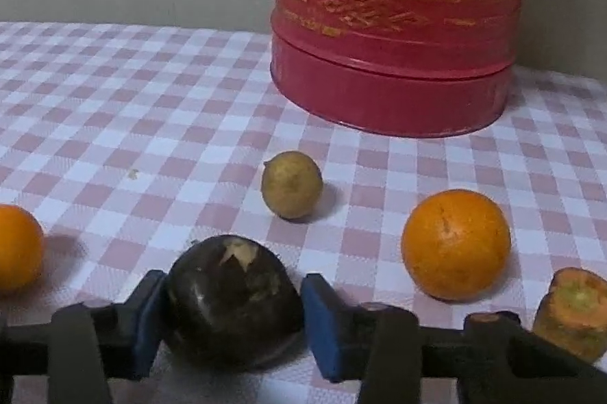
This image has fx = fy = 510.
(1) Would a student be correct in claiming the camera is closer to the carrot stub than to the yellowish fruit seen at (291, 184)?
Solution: yes
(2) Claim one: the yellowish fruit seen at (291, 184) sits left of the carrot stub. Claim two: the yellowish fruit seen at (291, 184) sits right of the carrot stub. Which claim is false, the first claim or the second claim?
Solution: the second claim
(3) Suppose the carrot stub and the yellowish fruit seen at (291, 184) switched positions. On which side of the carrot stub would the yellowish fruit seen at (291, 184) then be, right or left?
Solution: right
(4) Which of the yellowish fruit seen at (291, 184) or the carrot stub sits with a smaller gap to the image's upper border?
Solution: the yellowish fruit
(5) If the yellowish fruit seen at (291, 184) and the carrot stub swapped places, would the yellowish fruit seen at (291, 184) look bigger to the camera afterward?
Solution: yes
